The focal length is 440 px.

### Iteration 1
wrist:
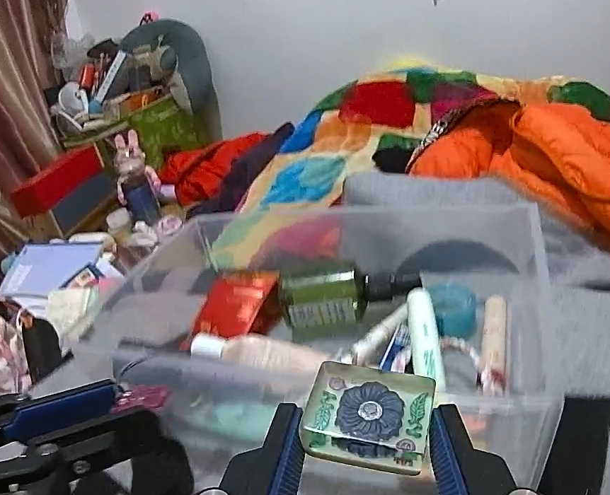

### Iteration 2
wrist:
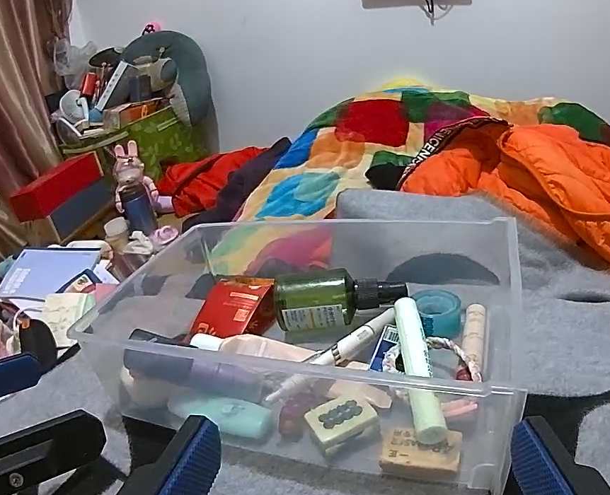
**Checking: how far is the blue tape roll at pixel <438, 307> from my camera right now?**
11.2 inches.

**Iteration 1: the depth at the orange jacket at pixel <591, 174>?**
15.1 inches.

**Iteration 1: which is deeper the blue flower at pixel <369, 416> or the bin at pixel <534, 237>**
The bin.

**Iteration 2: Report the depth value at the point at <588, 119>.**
29.3 inches.

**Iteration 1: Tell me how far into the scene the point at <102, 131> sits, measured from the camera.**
65.9 inches.

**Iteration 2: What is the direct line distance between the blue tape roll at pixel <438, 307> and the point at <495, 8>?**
61.0 inches.

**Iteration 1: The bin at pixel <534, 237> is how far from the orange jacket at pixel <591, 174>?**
10.3 inches.

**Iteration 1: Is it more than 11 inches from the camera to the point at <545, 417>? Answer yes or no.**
No.

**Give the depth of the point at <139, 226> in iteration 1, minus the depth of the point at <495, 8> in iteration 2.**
-8.6 inches.

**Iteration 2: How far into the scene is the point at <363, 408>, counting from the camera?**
6.8 inches.

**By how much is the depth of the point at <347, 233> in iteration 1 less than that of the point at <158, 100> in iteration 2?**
59.4 inches.

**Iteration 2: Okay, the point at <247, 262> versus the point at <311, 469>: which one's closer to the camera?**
The point at <311, 469>.

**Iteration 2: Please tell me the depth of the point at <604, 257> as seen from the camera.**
14.9 inches.

